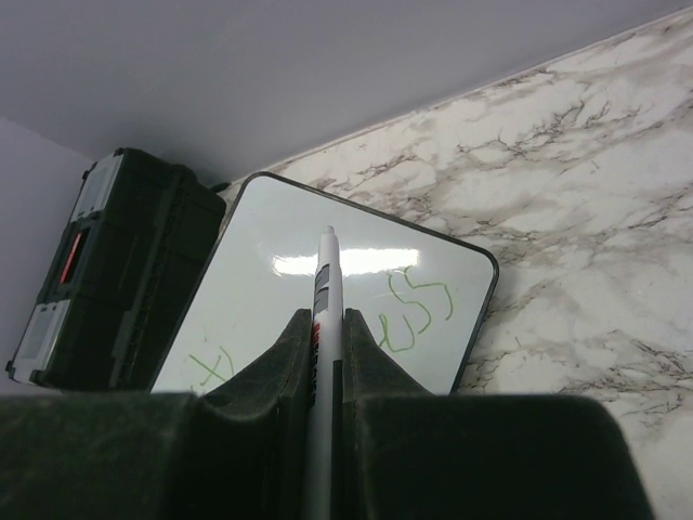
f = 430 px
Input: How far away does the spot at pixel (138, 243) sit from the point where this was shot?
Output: Roughly 688 mm from the viewpoint.
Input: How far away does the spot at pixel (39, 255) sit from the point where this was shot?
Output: Roughly 751 mm from the viewpoint.
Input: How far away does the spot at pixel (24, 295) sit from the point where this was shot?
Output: Roughly 725 mm from the viewpoint.
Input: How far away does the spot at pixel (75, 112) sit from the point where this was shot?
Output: Roughly 719 mm from the viewpoint.
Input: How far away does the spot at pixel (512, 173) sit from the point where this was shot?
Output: Roughly 492 mm from the viewpoint.
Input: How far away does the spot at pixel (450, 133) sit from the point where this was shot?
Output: Roughly 569 mm from the viewpoint.
